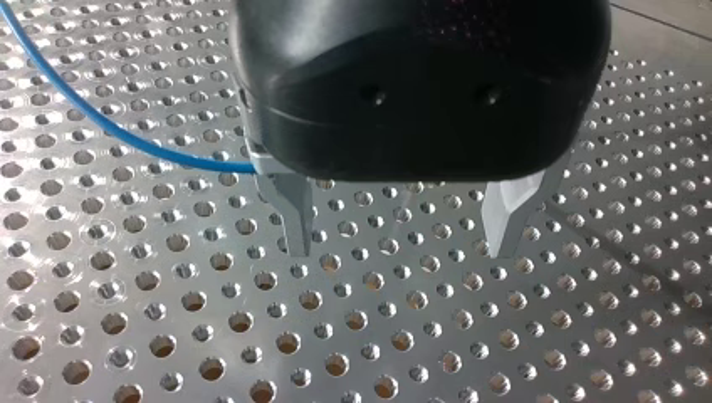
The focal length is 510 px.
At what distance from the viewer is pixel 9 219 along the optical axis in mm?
205

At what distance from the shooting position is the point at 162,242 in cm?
20.7

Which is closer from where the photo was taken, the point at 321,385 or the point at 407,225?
the point at 321,385

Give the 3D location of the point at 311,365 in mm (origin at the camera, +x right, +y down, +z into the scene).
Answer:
(-18, 54, 186)

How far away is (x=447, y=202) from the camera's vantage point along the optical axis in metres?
0.249

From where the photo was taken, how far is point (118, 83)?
25.6cm

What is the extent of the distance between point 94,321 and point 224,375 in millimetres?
51

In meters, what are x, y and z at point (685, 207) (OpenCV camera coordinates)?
(0.174, -0.005, 0.275)

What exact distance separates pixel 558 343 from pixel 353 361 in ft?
0.280

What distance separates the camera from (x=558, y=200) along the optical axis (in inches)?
10.40

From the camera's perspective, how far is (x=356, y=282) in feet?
0.687

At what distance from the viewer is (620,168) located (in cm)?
28.3

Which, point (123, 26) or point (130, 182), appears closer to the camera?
point (130, 182)

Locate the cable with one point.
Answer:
(103, 118)

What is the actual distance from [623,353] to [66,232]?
0.757ft

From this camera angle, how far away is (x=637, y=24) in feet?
1.277

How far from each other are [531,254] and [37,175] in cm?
21.9

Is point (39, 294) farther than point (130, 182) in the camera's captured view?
No
